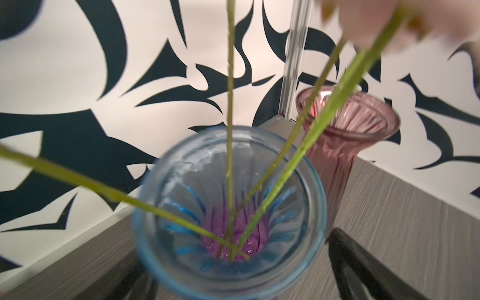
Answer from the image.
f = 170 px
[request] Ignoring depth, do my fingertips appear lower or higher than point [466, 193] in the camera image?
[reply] lower
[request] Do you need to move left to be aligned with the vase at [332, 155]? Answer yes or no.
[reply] no
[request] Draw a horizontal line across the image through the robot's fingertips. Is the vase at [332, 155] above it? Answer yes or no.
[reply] yes
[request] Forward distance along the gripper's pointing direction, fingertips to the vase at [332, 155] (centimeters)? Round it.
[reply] 9 cm
